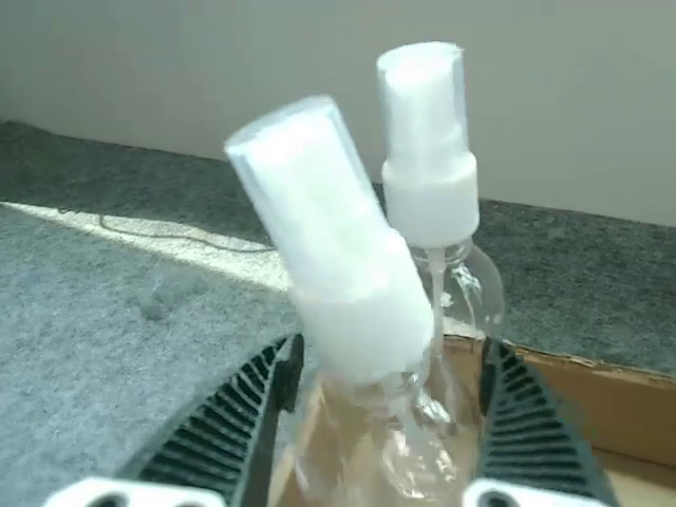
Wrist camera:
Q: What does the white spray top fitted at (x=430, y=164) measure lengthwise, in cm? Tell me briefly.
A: Estimated 4.4 cm.
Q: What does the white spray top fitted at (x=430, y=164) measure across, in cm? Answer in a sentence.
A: I'd say 1.8 cm.
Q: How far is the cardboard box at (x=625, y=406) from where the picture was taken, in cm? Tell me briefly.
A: Around 16.3 cm.
